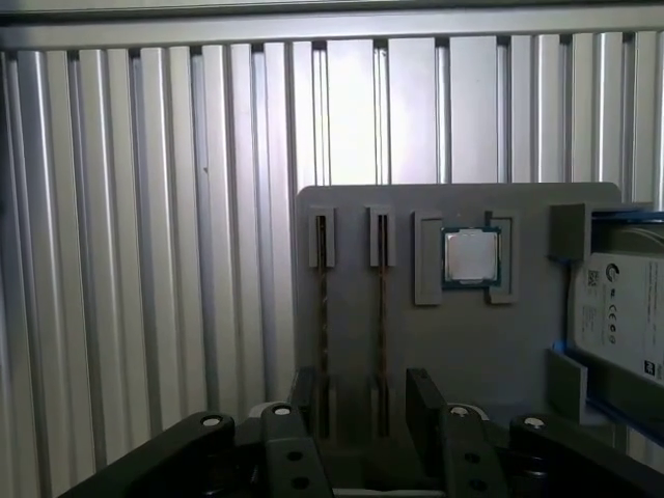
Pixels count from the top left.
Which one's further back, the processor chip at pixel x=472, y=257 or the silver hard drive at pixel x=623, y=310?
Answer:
The processor chip.
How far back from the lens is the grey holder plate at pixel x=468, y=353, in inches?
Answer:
It's roughly 10.4 in from the lens.
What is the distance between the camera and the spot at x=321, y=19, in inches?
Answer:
It's about 10.2 in away.
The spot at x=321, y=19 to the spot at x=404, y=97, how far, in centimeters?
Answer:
Close to 7.2 cm.
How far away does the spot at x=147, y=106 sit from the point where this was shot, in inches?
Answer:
Close to 10.4 in.
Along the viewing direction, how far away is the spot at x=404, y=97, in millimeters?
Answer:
About 261 mm from the camera.
